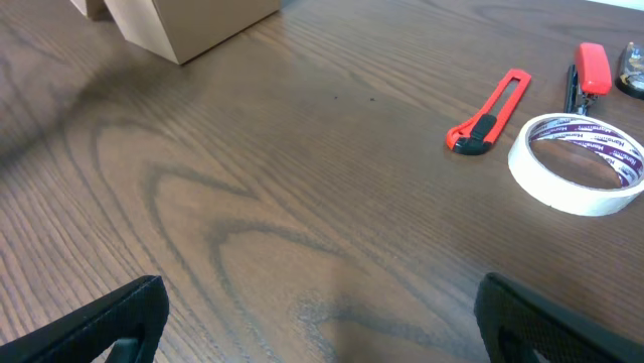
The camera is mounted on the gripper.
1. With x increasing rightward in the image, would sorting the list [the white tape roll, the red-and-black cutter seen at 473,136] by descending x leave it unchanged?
yes
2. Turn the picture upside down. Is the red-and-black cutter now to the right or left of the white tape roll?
right
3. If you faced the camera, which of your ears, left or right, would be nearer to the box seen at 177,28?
right
